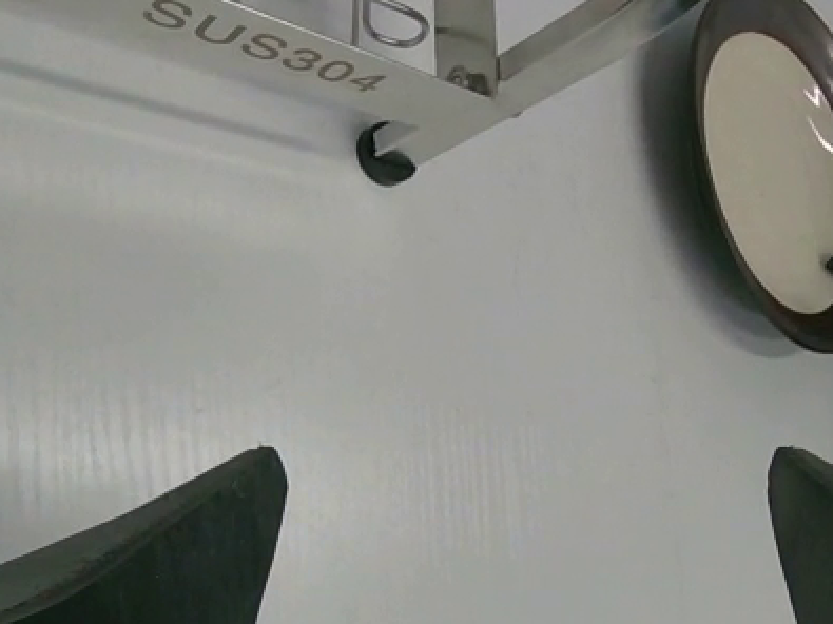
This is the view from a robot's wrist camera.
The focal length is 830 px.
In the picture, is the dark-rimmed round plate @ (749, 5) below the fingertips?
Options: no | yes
no
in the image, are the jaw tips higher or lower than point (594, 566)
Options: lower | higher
higher
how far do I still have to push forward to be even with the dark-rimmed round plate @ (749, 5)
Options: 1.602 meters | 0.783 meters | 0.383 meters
0.383 meters
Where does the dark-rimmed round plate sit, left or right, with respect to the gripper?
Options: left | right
right
